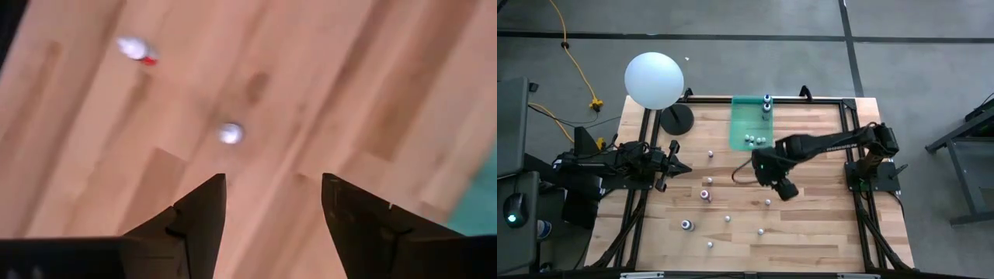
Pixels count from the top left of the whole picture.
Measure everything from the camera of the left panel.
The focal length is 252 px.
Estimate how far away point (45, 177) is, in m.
0.279
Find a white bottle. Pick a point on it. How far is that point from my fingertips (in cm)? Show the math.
Where the fingertips would meet: at (276, 183), depth ≈ 10.9 cm
White bottle: at (230, 133), depth ≈ 21.2 cm
Ahead = object depth - fingertip depth = 21.2 - 10.9 = 10.3 cm
Right of the fingertips ≈ -2.9 cm
Down from the fingertips ≈ -2.4 cm
Distance = √(ahead² + right² + down²) = √(10.3² + (-2.9)² + (-2.4)²) = 11.0 cm
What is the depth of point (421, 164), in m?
0.245
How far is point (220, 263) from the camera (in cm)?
26.7
